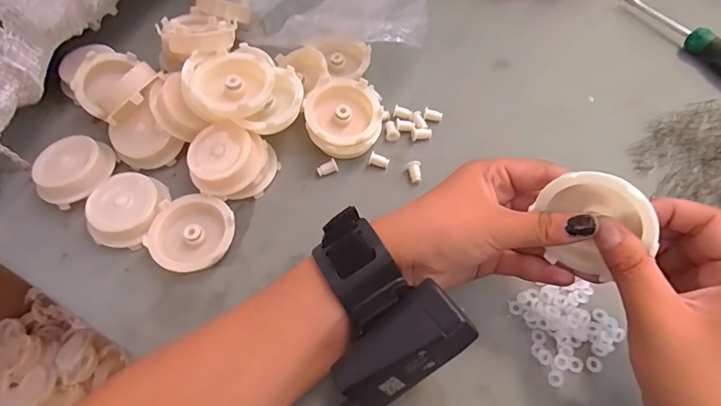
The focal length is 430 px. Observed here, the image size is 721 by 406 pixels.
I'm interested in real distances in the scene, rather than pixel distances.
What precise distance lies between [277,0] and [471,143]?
25.3 cm

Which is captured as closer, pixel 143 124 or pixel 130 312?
pixel 130 312

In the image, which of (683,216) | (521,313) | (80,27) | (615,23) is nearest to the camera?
(683,216)

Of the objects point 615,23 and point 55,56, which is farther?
point 615,23

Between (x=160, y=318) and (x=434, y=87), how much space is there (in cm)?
29.0

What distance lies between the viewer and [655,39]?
41.9 cm

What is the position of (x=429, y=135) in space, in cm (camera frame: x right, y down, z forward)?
(5.7, -5.6, 35.9)

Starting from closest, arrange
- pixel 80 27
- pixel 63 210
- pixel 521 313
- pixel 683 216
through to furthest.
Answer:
pixel 683 216
pixel 521 313
pixel 63 210
pixel 80 27

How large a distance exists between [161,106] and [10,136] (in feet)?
0.477

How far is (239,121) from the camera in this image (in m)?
0.319

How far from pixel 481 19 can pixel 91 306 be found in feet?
1.386

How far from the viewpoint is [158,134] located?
33.9 cm

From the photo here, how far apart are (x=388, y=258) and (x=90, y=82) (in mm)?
303

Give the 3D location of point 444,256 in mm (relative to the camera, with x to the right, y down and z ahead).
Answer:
(45, 29, 234)

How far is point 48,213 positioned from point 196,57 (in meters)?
0.165

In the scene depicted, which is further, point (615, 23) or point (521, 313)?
point (615, 23)

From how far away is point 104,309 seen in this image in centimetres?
30.0

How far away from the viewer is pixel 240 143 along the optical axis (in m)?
0.316

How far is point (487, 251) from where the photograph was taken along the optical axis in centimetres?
23.3

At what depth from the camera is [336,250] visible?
0.236 meters

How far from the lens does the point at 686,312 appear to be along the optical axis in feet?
0.655

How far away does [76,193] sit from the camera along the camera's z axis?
1.064ft

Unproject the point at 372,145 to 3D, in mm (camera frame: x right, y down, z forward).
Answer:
(9, -46, 343)
